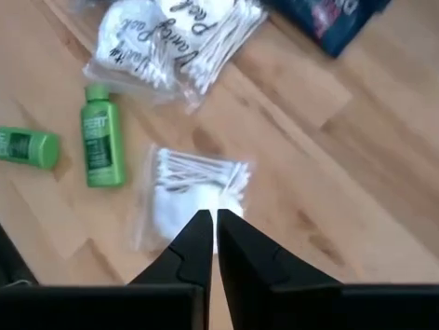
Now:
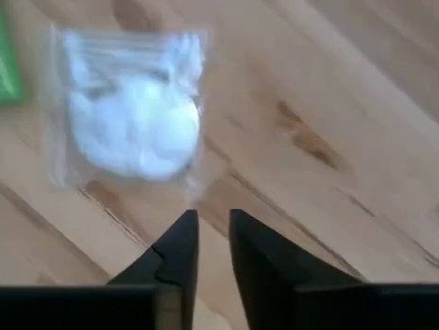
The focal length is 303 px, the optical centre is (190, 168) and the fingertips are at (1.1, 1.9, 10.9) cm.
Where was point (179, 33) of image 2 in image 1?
[234, 158]
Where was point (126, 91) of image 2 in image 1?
[194, 191]
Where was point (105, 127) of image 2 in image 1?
[176, 212]
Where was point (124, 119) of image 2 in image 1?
[189, 209]
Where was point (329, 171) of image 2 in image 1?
[334, 265]
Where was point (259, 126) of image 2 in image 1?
[285, 226]
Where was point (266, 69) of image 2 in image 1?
[291, 188]
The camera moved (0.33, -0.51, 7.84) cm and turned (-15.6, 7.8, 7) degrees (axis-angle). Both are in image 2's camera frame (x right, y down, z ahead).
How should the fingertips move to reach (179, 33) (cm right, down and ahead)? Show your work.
Same point in image 1: (234, 158)
Lens distortion: small
Corrected for the turn = (234, 158) rotated by (15.6, -7.8, -7) degrees = (187, 70)
Shift in y = 70 - 33 = 37 px
Pixels from centre = 70 - 168 = -98 px
Depth = (focal length · move down - pixels from centre · move ahead) / shift = (303 · (-0.51) - (-98) · 7.84) / 37 = (-154.53 - (-768.32)) / 37 = 613.79 / 37 = 16.6 cm
Right of the camera = (x - centre x) · depth / focal length = (179 - 190) · 16.6 / 303 = -0.6 cm
Down from the camera = (y - centre y) · depth / focal length = (33 - 168) · 16.6 / 303 = -7.4 cm
Offset = (right, down, depth) - fingertips = (-0.6, -7.4, 16.6) - (1.1, 1.9, 10.9) = (-1.7, -9.3, 5.7) cm
If I closed now, would that point be between the fingertips? no
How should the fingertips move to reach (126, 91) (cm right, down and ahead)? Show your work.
Same point in image 1: (194, 191)
Lens distortion: small
Corrected for the turn = (194, 191) rotated by (15.6, -7.8, -7) degrees = (150, 110)
Shift in x = 150 - 126 = 24 px
Pixels from centre = 150 - 190 = -40 px
Depth = (focal length · move right - pixels from centre · move ahead) / shift = (303 · 0.33 - (-40) · 7.84) / 24 = (99.99 - (-313.6)) / 24 = 413.59 / 24 = 17.2 cm
Right of the camera = (x - centre x) · depth / focal length = (126 - 190) · 17.2 / 303 = -3.6 cm
Down from the camera = (y - centre y) · depth / focal length = (91 - 168) · 17.2 / 303 = -4.4 cm
Offset = (right, down, depth) - fingertips = (-3.6, -4.4, 17.2) - (1.1, 1.9, 10.9) = (-4.7, -6.3, 6.3) cm
If I closed now, would that point be between the fingertips? no
